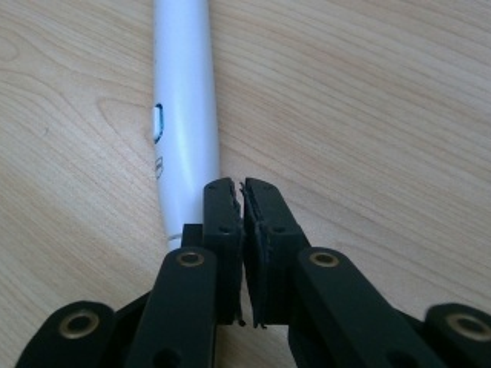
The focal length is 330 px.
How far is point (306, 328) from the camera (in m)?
0.07
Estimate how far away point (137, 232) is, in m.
0.13
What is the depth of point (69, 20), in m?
0.17
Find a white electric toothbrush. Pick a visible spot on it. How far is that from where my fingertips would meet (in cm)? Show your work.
Where the fingertips would meet: pixel (236, 203), depth ~ 11.2 cm
White electric toothbrush: pixel (186, 135), depth ~ 12.6 cm
Forward = object depth - fingertip depth = 12.6 - 11.2 = 1.4 cm
Right of the fingertips ~ -1.8 cm
Down from the fingertips ~ -2.5 cm
Straight-line distance = sqrt(forward**2 + right**2 + down**2) = sqrt(1.4**2 + (-1.8)**2 + (-2.5)**2) = 3.4 cm
